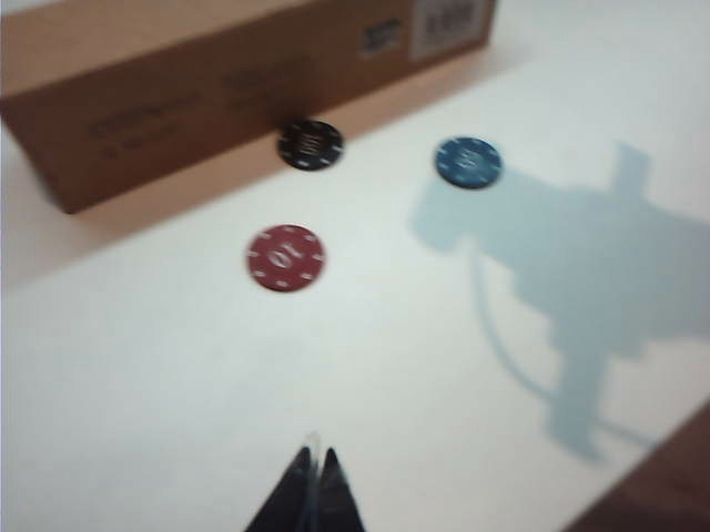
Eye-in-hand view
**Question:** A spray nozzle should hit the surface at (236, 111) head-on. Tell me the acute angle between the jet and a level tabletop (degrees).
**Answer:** 3

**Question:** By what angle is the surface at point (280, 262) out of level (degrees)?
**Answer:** 0

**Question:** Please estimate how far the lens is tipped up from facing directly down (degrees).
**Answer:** 34

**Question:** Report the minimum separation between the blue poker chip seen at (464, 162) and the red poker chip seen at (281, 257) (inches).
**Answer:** 3.2

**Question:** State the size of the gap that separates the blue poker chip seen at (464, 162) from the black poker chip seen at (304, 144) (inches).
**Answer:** 2.1

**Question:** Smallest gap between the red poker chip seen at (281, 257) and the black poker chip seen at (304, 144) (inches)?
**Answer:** 1.7

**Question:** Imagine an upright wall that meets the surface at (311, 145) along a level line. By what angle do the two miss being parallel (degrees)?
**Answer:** 89

